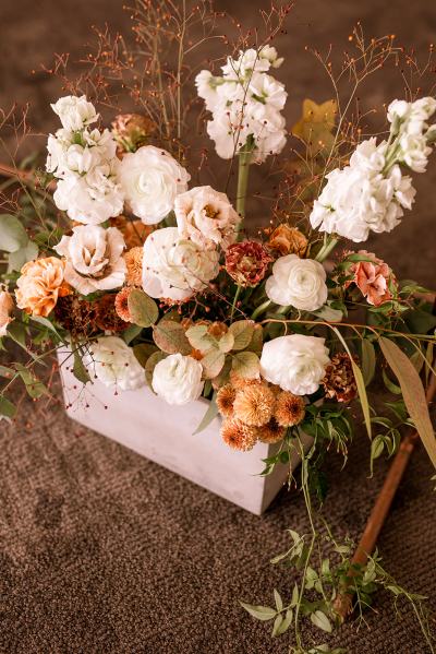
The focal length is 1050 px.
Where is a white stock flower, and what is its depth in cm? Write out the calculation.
Position in the image: (363, 195)
Edge pixels: (321, 230), (399, 167)
Span in the image = sqrt((399 - 321)^2 + (230 - 167)^2) = 100 px
Real span ≈ 7.9 cm
Depth = focal length * real span / span in the image = 1050 * 7.9 / 100 = 83.0 cm
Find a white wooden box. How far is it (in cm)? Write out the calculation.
Position in the image: (176, 439)
Edge pixels: (62, 384), (278, 489)
Span in the image = sqrt((278 - 62)^2 + (489 - 384)^2) = 240 px
Real span ≈ 25.2 cm
Depth = focal length * real span / span in the image = 1050 * 25.2 / 240 = 110.2 cm
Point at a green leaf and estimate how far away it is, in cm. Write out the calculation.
Position in the image: (358, 383)
Edge pixels: (336, 328), (370, 437)
Span in the image = sqrt((370 - 336)^2 + (437 - 328)^2) = 114 px
Real span ≈ 9.6 cm
Depth = focal length * real span / span in the image = 1050 * 9.6 / 114 = 88.4 cm
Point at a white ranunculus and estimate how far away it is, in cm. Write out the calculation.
Position in the image: (152, 182)
Edge pixels: (146, 145), (157, 222)
Span in the image = sqrt((157 - 146)^2 + (222 - 145)^2) = 78 px
Real span ≈ 6.7 cm
Depth = focal length * real span / span in the image = 1050 * 6.7 / 78 = 90.2 cm
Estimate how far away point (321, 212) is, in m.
0.849
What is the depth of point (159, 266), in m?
0.894
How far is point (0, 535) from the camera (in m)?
1.094
